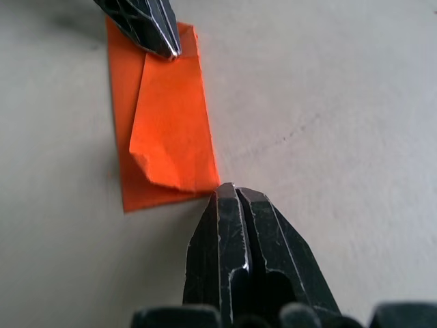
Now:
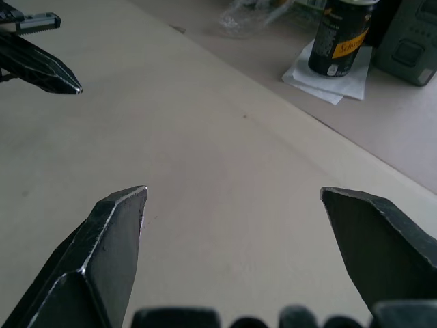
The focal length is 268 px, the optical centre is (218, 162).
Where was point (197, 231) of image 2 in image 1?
[377, 163]
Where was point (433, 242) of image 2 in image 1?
on the gripper
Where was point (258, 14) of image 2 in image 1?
out of view
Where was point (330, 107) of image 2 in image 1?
out of view
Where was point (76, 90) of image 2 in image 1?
moved
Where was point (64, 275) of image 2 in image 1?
on the gripper
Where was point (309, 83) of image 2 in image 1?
out of view
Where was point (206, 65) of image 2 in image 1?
out of view
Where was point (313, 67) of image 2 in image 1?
out of view
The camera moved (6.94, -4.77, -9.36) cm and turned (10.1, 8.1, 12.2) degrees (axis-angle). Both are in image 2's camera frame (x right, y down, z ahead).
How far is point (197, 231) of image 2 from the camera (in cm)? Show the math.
Same point in image 1: (377, 163)
Lens distortion: small
Corrected for the turn = (377, 163) rotated by (-10.1, -8.1, -12.2) degrees = (332, 181)
Parallax in x = 332 - 197 = 135 px
Pixels from centre = 332 - 218 = 114 px
Depth = (focal length * move right - pixels from centre * move ahead) / parallax = (268 * 6.94 - 114 * (-9.36)) / 135 = (1859.92 - (-1067.04)) / 135 = 2926.96 / 135 = 21.7 cm
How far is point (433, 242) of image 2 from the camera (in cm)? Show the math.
Same point in image 1: it moves with the camera, so can't triangulate
Depth by eye: about 6.2 cm
